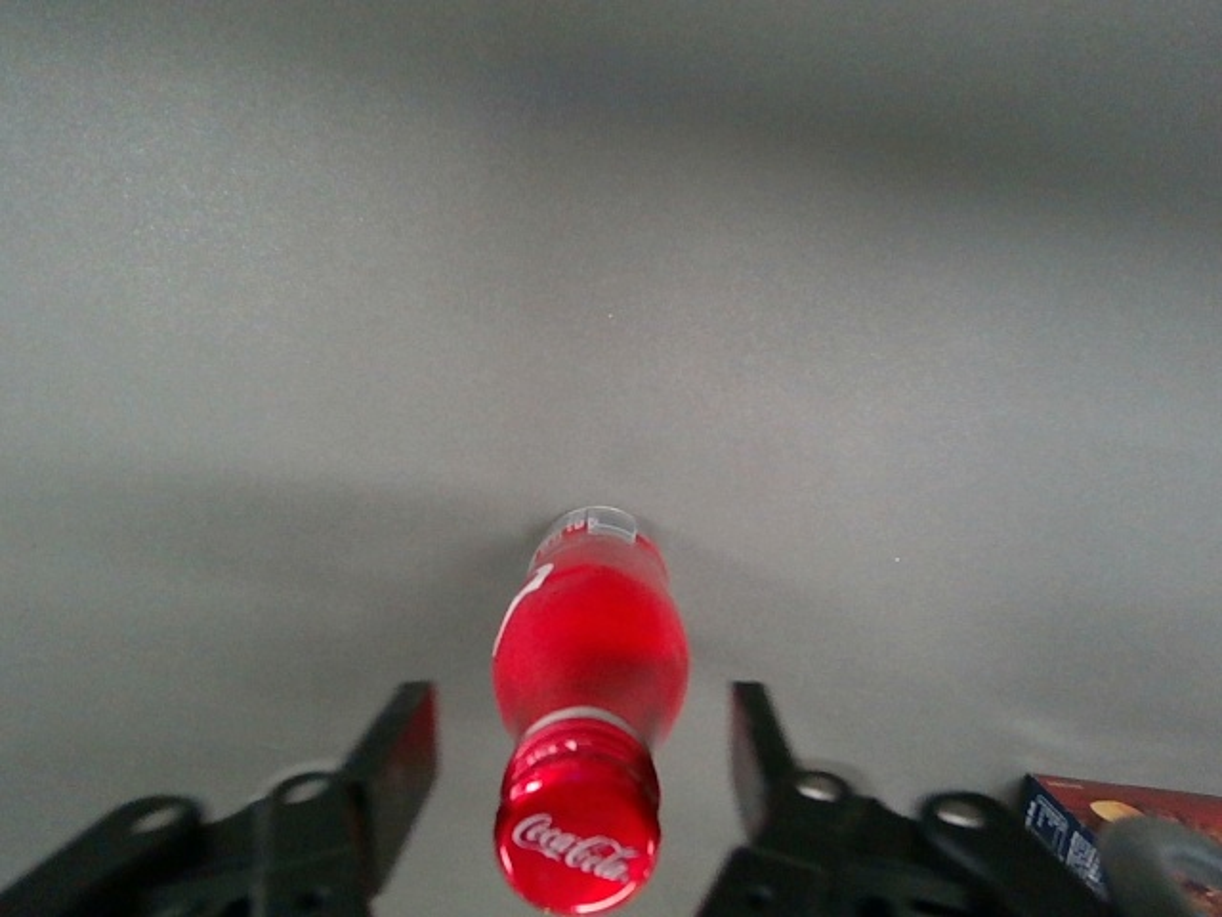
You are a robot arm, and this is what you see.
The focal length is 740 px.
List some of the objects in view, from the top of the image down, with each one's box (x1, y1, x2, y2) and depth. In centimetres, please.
red Coca-Cola bottle: [493, 508, 689, 913]; 16.6 cm
red and blue box: [1022, 774, 1222, 917]; 28.6 cm

